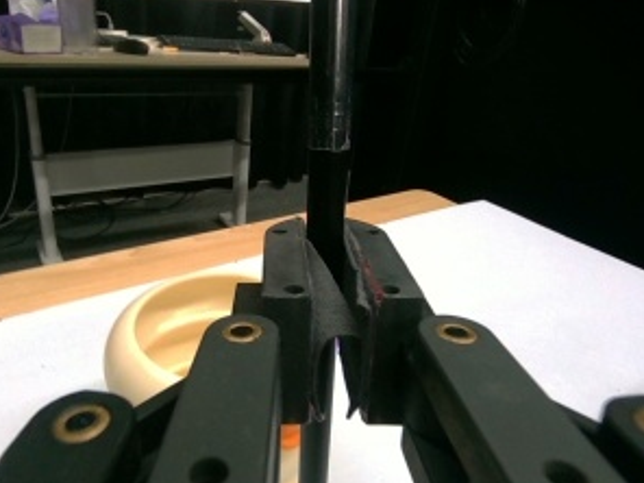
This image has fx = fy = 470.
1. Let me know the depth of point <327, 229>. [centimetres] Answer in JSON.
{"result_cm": 11.3}
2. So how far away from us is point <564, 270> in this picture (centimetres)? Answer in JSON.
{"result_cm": 52.7}
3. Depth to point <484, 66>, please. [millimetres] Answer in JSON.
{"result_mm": 1420}
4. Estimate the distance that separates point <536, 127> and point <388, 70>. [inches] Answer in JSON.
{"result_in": 17.9}
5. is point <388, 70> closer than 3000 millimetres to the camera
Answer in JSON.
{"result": true}
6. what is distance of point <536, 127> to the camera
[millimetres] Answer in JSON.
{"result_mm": 1298}
